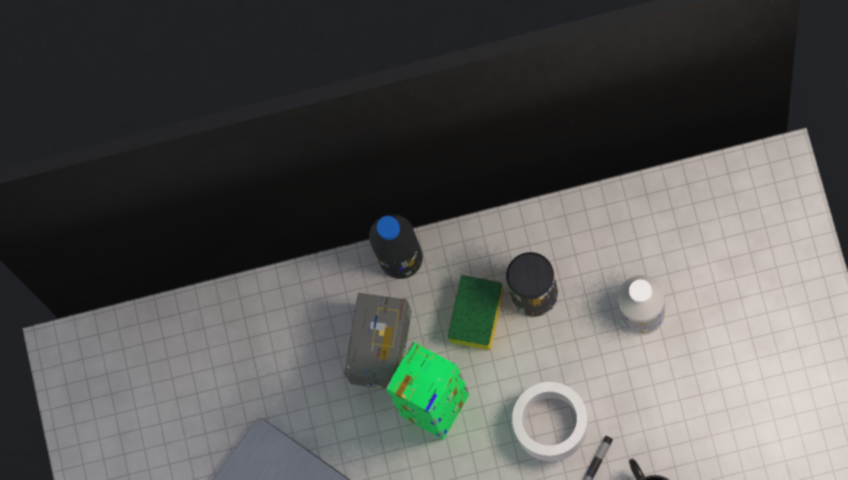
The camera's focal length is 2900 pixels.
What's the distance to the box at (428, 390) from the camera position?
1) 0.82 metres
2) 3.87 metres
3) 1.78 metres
2) 3.87 metres
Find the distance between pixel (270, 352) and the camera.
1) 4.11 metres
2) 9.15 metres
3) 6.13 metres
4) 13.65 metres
1) 4.11 metres
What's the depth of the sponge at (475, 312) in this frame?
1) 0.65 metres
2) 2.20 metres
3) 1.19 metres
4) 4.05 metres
4) 4.05 metres
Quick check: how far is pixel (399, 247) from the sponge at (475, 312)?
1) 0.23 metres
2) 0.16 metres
2) 0.16 metres
